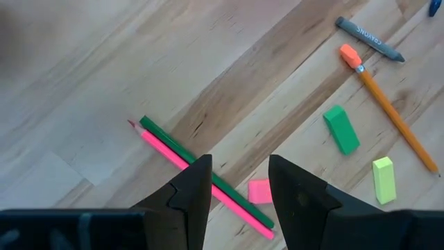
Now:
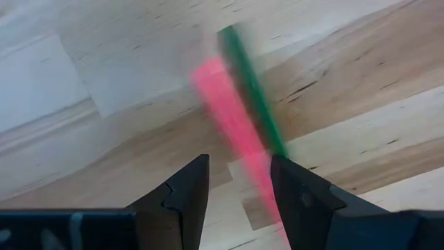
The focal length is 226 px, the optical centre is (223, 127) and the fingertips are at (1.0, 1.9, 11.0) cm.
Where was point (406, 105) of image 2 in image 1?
[255, 113]
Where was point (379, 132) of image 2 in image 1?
[248, 132]
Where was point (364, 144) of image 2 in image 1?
[244, 141]
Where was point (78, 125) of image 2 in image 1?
[81, 198]
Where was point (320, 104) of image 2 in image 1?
[210, 131]
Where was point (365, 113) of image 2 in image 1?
[236, 126]
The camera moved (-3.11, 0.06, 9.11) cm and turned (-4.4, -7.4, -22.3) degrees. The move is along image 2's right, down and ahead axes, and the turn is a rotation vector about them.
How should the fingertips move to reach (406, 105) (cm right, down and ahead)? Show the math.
Match in image 1: (255, 113)
Lens distortion: small
Without the rotation = (255, 113) rotated by (4.4, 7.4, 22.3) degrees = (292, 115)
Parallax in x = 292 - 406 = -114 px
Pixels from centre = 292 - 223 = 69 px
Depth = (focal length × move right - pixels from centre × move ahead) / parallax = (226 × (-3.11) - 69 × 9.11) / (-114) = (-702.86 - 628.59) / (-114) = -1331.45 / (-114) = 11.7 cm
Right of the camera = (x - centre x) × depth / focal length = (406 - 223) × 11.7 / 226 = 9.5 cm
Down from the camera = (y - centre y) × depth / focal length = (105 - 127) × 11.7 / 226 = -1.1 cm
Offset = (right, down, depth) - fingertips = (9.5, -1.1, 11.7) - (1.0, 1.9, 11.0) = (8.5, -3.0, 0.7) cm
Would closing now pinch that exact spot? no
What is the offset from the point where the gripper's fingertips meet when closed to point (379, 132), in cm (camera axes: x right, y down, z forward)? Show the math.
Match in image 1: (248, 132)
Lens distortion: small
Without the rotation = (248, 132) rotated by (4.4, 7.4, 22.3) degrees = (277, 130)
Parallax in x = 277 - 379 = -102 px
Pixels from centre = 277 - 223 = 54 px
Depth = (focal length × move right - pixels from centre × move ahead) / parallax = (226 × (-3.11) - 54 × 9.11) / (-102) = (-702.86 - 491.94) / (-102) = -1194.8 / (-102) = 11.7 cm
Right of the camera ≈ 8.2 cm
Down from the camera ≈ 0.3 cm
Offset = (right, down, depth) - fingertips = (8.2, 0.3, 11.7) - (1.0, 1.9, 11.0) = (7.2, -1.6, 0.7) cm
Would closing now pinch that exact spot? no
